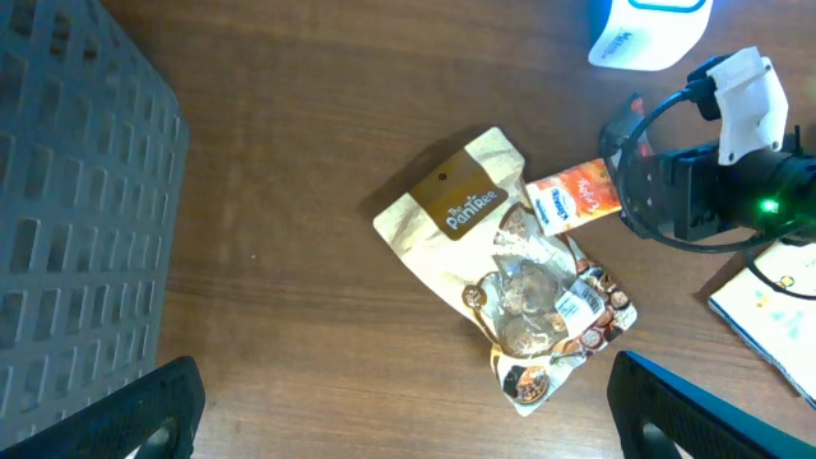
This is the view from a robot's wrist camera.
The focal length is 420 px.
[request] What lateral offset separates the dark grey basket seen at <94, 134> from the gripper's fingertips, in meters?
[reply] Probably 0.195 m left.
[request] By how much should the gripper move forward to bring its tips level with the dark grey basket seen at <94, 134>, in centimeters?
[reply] Still 18.4 cm.
